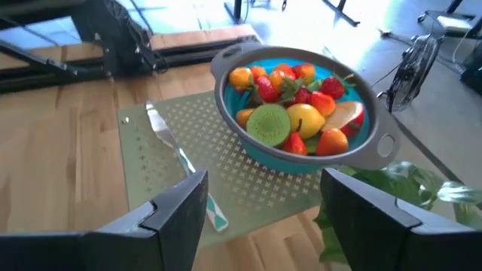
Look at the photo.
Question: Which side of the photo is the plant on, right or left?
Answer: Right.

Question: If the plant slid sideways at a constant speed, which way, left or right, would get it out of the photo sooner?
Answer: Right.

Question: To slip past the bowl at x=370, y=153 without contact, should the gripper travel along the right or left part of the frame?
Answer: Left.

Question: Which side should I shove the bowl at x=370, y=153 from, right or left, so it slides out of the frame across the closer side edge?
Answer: Left.

